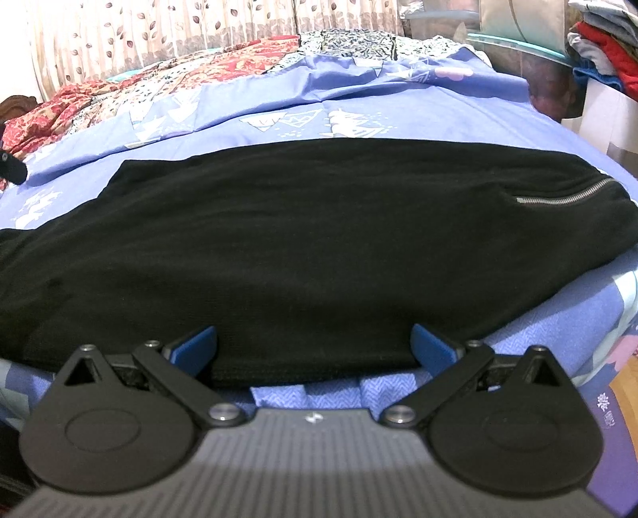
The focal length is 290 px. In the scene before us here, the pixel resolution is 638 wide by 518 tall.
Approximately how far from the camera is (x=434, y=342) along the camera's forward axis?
0.331ft

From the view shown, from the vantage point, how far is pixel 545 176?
0.21 meters

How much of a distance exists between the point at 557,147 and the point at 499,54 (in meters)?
0.46

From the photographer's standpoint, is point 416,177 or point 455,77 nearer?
point 416,177

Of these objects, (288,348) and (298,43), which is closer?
(288,348)

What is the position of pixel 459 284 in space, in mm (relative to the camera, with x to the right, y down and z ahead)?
(82, 16, 152)

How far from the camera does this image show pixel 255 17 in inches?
40.75

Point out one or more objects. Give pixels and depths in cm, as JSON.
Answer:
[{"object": "black knit pants", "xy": [302, 255], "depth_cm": 17.7}]

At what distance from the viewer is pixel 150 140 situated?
1.740ft

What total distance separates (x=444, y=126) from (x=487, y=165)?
157 millimetres

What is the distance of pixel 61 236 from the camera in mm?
237

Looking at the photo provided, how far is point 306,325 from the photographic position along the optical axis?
14.7 centimetres

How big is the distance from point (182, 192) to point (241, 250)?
104 mm

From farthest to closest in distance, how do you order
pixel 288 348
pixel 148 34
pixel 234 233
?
pixel 148 34, pixel 234 233, pixel 288 348

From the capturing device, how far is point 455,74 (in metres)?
0.48

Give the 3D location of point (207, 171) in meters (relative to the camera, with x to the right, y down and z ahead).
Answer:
(-0.096, -0.078, 0.257)

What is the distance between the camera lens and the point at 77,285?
176 millimetres

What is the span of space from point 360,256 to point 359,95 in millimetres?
491
